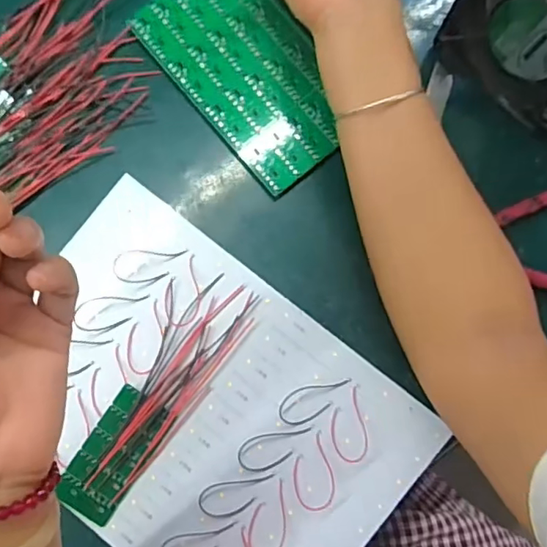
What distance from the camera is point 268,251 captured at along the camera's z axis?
448 mm

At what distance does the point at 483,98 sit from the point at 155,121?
26.6 centimetres

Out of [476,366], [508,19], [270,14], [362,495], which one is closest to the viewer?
[476,366]

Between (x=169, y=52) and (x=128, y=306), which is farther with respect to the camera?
(x=169, y=52)

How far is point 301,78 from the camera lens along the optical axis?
47.5 centimetres

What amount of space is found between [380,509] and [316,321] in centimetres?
15.0

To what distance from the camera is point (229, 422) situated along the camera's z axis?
40.2 cm

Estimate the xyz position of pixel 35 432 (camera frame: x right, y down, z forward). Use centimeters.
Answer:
(-9.8, 6.5, 20.4)

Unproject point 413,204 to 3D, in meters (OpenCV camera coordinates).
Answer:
(0.090, -0.042, 0.390)

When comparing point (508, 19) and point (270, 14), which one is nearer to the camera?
point (508, 19)

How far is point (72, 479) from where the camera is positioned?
36.7cm

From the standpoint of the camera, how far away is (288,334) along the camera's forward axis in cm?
42.2

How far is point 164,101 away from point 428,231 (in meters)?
0.235

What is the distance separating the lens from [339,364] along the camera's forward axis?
16.52 inches

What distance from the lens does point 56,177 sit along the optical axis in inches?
17.33

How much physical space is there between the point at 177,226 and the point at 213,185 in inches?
1.76

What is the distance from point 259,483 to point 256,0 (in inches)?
15.25

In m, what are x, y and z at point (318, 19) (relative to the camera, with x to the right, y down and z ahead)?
(0.026, -0.165, 0.407)

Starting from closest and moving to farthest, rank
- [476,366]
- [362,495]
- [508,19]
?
1. [476,366]
2. [362,495]
3. [508,19]

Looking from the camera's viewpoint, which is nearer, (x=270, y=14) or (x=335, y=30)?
(x=335, y=30)

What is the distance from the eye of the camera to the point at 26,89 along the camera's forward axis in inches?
17.78

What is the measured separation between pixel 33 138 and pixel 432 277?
326 millimetres

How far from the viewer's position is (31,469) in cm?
20.0
